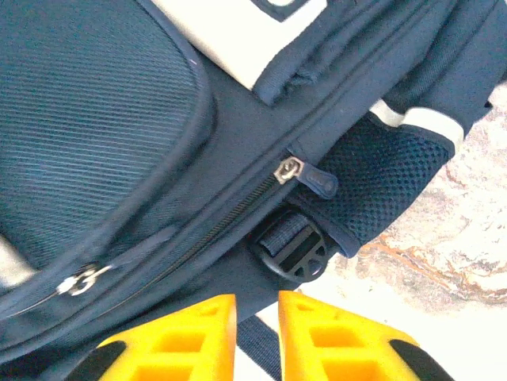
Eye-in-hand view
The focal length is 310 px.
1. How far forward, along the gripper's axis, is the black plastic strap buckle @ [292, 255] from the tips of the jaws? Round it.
2 inches
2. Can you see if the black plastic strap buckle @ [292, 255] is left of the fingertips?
no
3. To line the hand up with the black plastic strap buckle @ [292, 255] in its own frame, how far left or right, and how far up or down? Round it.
right 1 inch, then down 1 inch
